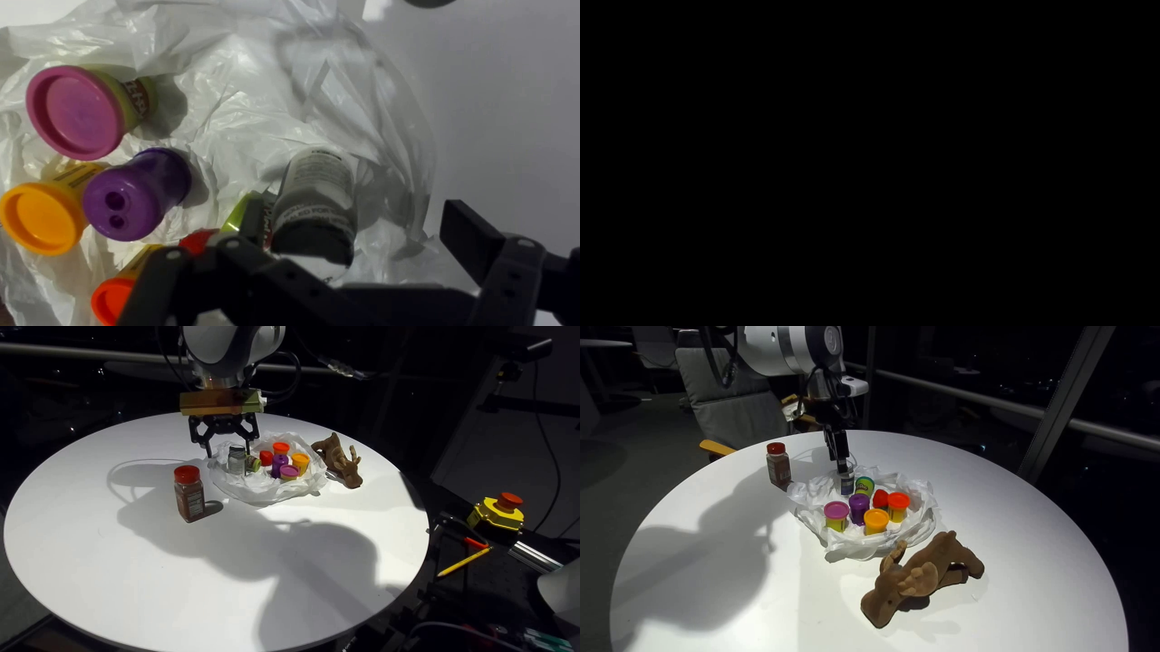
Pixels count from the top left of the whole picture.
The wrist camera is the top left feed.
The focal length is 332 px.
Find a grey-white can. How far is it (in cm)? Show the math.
Position in the image: (317, 185)
Edge pixels: (272, 212), (355, 214)
Size in pixels = √((355 − 272)² + (214 − 212)²) = 83 px
Actual size ≈ 4.1 cm
Depth = focal length × actual size / size in pixels = 332 × 4.1 / 83 = 16.4 cm
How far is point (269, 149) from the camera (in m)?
0.22
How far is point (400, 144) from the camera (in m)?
0.19
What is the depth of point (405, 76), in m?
0.20
